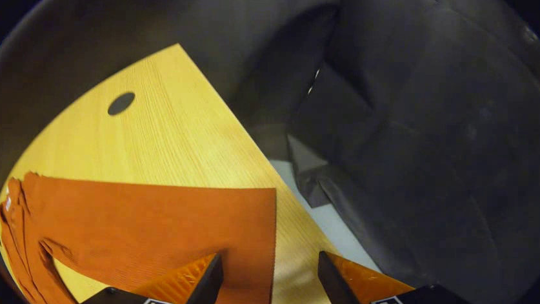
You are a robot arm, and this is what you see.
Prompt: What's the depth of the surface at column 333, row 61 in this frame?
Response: 0.433 metres

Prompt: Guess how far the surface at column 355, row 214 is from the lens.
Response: 0.512 metres

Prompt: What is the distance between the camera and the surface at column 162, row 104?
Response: 0.216 metres

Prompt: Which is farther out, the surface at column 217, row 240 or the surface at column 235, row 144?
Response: the surface at column 235, row 144

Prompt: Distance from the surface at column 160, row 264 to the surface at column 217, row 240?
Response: 0.056 metres

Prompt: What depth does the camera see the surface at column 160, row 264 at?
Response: 0.123 metres

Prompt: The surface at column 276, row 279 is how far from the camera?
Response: 0.119 metres

